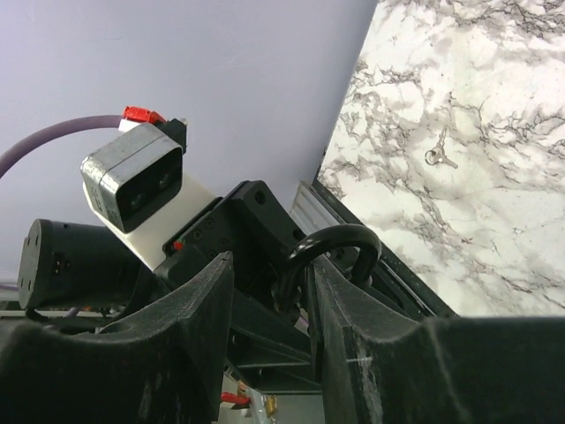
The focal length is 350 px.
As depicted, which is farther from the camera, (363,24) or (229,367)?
(363,24)

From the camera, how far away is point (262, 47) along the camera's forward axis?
61.5 cm

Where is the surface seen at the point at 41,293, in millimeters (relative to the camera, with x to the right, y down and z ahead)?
(-145, 47, 204)

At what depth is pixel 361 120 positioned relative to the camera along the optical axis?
1.951ft

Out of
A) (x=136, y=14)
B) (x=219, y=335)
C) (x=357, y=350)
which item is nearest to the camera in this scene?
(x=357, y=350)

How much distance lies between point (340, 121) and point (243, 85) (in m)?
0.193

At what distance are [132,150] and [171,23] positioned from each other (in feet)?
1.631

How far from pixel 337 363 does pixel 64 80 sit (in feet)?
2.094

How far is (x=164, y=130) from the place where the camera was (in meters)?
0.178

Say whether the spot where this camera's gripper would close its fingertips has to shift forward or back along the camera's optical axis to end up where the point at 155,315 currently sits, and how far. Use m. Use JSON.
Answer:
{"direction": "back", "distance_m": 0.067}

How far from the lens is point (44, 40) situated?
50.9cm

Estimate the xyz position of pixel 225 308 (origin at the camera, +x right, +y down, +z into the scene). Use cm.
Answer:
(-2.2, 3.4, 12.6)

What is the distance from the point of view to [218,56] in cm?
59.8

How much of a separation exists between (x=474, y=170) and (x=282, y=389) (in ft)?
1.067

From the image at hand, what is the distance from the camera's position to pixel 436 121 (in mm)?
444

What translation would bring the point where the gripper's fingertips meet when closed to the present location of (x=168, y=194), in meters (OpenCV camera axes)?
(-0.057, -0.030, 0.037)

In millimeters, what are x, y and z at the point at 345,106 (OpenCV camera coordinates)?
(113, -202, 647)

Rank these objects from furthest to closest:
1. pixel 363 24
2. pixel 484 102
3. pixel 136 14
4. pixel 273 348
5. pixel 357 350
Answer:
pixel 363 24 → pixel 136 14 → pixel 484 102 → pixel 273 348 → pixel 357 350

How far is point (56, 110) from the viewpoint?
0.556 meters

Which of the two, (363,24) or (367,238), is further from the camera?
(363,24)

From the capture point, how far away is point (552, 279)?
30.4 cm

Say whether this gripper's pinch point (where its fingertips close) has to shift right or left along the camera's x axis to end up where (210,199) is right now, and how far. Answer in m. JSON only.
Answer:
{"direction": "left", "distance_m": 0.039}

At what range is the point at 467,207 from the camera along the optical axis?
0.390m

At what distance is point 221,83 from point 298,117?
169mm

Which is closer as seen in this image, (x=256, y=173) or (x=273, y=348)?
(x=273, y=348)

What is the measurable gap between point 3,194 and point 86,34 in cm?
30.9

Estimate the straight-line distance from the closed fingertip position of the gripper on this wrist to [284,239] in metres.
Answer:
0.053
